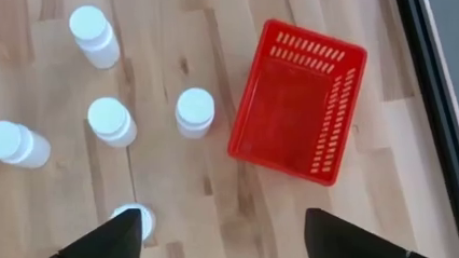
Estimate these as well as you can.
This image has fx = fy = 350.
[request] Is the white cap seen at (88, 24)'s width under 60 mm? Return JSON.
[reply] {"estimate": true}
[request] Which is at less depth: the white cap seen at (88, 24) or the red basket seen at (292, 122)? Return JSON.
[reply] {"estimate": "white cap"}
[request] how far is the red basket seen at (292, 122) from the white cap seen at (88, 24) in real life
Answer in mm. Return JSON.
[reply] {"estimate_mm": 245}
